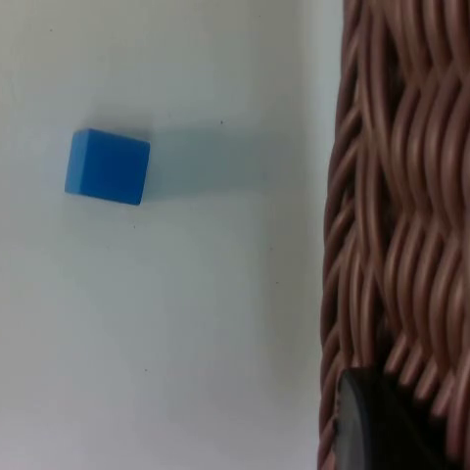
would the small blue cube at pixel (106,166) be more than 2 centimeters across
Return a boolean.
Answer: true
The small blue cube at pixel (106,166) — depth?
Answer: ~26.3 centimeters
